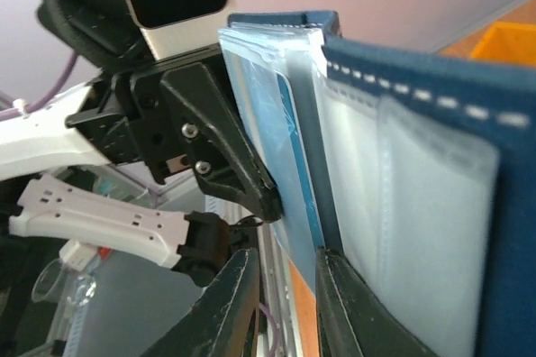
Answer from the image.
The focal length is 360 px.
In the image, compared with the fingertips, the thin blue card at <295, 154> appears higher.
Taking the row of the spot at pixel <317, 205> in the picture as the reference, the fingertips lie below it.
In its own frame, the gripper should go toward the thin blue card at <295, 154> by 0.002 meters right and 0.028 meters up.
